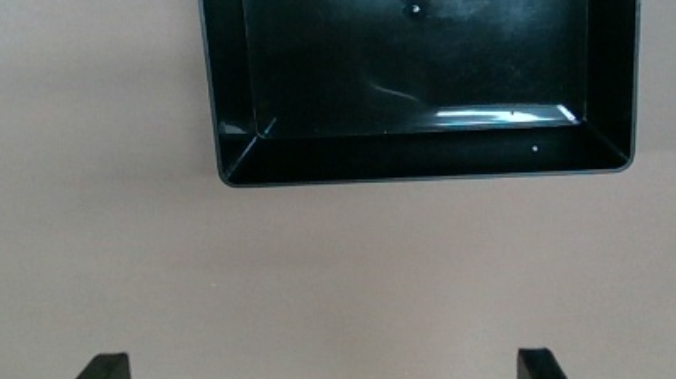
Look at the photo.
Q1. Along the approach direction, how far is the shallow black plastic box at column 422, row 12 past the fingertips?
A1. 426 millimetres

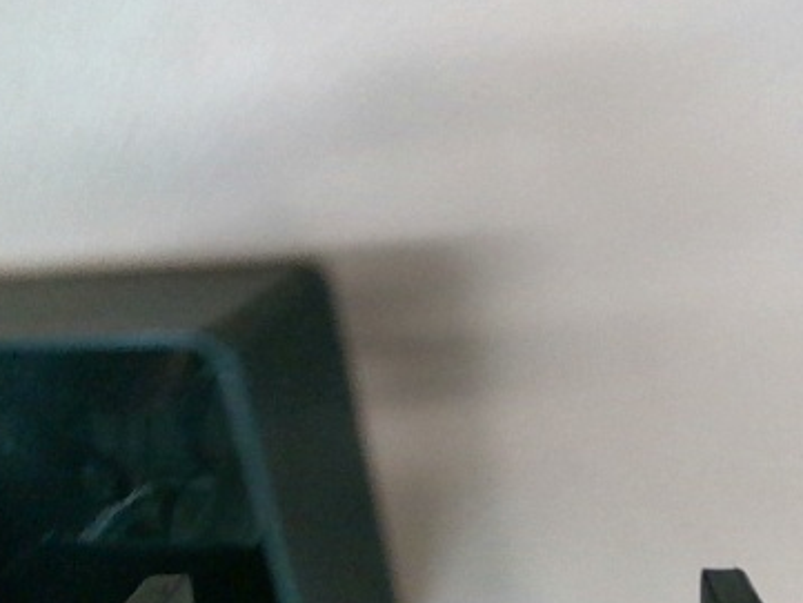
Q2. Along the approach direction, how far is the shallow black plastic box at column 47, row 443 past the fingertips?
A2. 264 millimetres

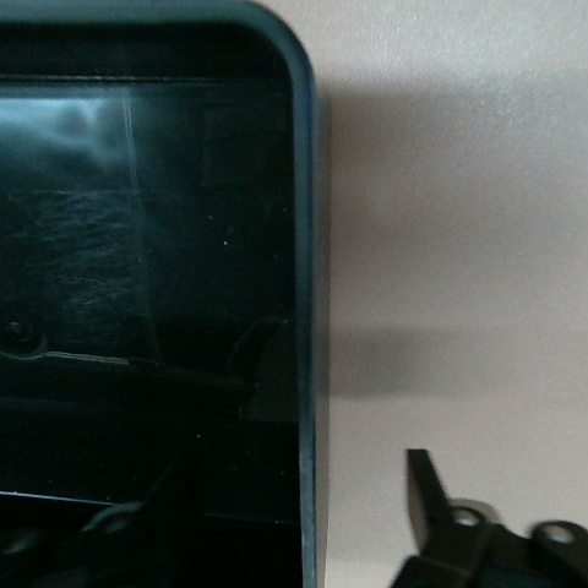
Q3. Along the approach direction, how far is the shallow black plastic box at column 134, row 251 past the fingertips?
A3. 52 millimetres

